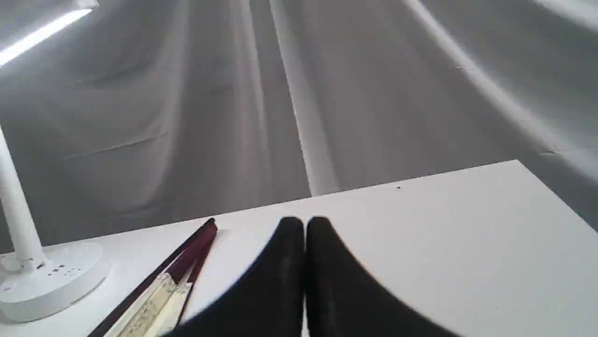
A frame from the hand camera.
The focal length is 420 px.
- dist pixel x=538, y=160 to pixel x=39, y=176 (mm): 1187
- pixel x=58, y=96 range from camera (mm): 1009
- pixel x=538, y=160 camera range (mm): 944
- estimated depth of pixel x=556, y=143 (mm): 937
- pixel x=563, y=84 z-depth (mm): 893
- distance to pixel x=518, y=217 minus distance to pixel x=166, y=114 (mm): -485
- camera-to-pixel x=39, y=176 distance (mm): 1076
